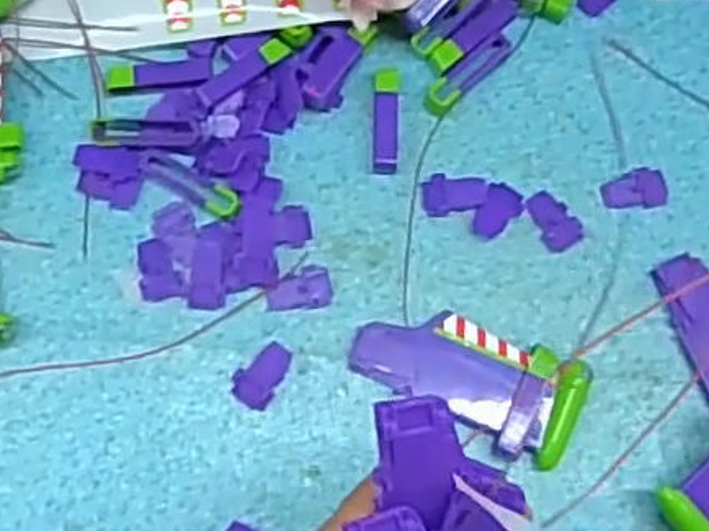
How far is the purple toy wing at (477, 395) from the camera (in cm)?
38.0
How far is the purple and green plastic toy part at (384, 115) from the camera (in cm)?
40.8
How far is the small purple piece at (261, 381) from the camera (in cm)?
38.1
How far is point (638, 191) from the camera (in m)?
0.405
